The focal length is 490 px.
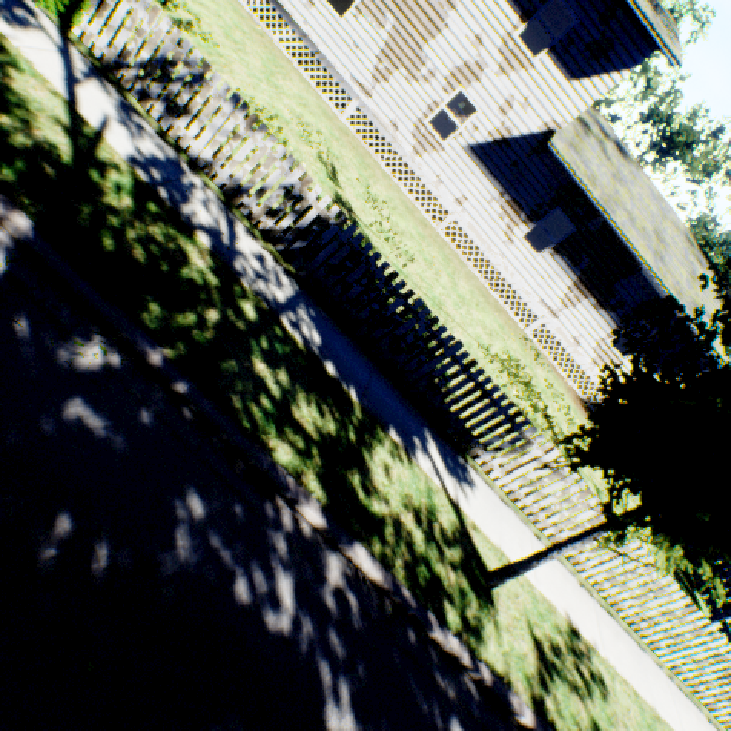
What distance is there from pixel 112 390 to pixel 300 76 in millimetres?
14821

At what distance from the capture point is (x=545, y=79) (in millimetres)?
14156

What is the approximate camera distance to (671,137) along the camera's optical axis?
53.2m

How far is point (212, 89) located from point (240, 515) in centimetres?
584

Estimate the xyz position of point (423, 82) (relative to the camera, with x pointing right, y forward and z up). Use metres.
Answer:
(1.83, 14.86, 9.06)

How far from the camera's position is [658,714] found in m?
8.60

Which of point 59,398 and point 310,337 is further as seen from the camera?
point 310,337

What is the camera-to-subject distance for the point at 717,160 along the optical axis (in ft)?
155

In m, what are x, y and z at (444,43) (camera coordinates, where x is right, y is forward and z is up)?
(2.43, 14.23, 9.93)

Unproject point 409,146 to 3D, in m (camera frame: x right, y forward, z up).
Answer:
(1.46, 15.88, 7.39)

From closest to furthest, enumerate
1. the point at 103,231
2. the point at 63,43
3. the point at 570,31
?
the point at 103,231 → the point at 63,43 → the point at 570,31

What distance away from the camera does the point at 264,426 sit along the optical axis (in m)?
5.35

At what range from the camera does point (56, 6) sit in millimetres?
6398

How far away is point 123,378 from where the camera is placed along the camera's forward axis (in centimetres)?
449

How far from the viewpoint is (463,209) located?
16.5 metres

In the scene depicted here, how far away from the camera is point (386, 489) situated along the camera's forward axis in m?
6.37

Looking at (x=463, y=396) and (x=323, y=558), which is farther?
(x=463, y=396)

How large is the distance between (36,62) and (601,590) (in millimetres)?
12244

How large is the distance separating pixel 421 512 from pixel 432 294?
717 centimetres

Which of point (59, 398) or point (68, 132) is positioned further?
point (68, 132)

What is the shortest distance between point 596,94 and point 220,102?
12.4 m

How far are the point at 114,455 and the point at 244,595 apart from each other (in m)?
1.58

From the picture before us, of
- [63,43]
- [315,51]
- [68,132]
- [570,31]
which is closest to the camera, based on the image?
[68,132]
